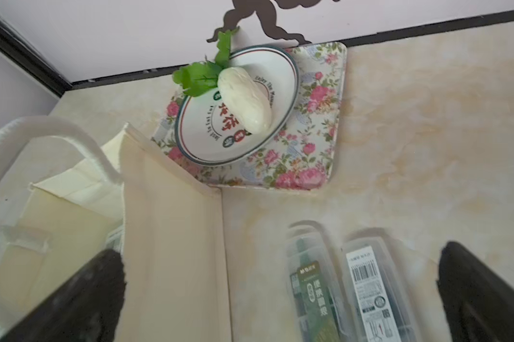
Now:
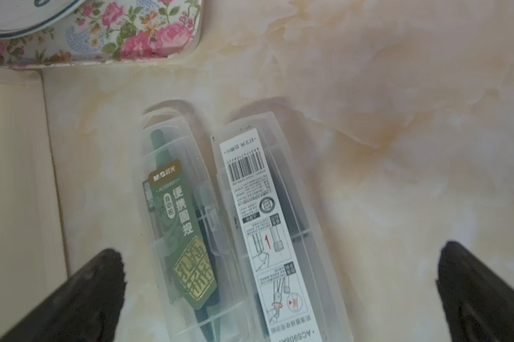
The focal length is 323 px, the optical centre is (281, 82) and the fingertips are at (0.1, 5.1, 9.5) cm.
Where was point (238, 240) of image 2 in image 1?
[359, 325]
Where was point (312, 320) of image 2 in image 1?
out of view
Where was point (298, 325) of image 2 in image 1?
out of view
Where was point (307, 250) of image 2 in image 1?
[410, 340]
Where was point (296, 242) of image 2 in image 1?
[401, 333]
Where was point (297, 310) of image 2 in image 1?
out of view
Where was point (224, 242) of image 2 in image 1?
[348, 326]
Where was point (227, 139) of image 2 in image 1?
[351, 251]
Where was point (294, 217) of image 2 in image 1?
[400, 314]
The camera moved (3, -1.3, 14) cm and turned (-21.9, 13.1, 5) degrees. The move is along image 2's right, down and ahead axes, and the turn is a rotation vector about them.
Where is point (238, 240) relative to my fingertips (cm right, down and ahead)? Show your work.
In image 1: (359, 325)
Lens distortion: small, but non-square pixels can throw off triangulation
Estimated depth ≈ 17.8 cm
Right of the camera ≈ -2.3 cm
Down from the camera ≈ 8.1 cm
From the fingertips = (right, down, depth) - fingertips = (-2.3, 8.1, 17.8) - (0.1, 5.1, 9.5) = (-2.4, 3.0, 8.3) cm
Would closing now pinch that exact spot? no
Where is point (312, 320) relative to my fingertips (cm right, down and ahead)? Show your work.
In image 1: out of view, so can't triangulate
Estimated depth ≈ 15.5 cm
Right of the camera ≈ 1.5 cm
Down from the camera ≈ 10.7 cm
From the fingertips = (right, down, depth) - fingertips = (1.5, 10.7, 15.5) - (0.1, 5.1, 9.5) = (1.4, 5.6, 6.0) cm
Would closing now pinch that exact spot? no
